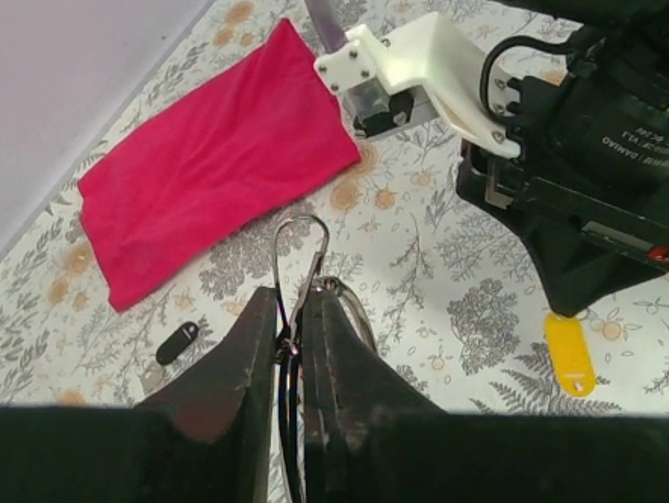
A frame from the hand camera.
From the viewpoint of this shot, is the point at (410,482) under 1 centimetre away? Answer: Nope
Compute the depth of the point at (630,173) in camera coordinates. Answer: 23.1 centimetres
Between the point at (389,344) and the point at (415,500), how far is it? Answer: 44.4 centimetres
Can you tell me which is farther away, the point at (637,382) or the point at (415,500)? Answer: The point at (637,382)
Report the depth value at the point at (389,344). Answer: 46.9 centimetres
The point at (410,482) from the point at (630,173), distance? Answer: 23.2 centimetres
In the actual world, the point at (637,382) is how far from the point at (88,384)? Answer: 46.4 centimetres
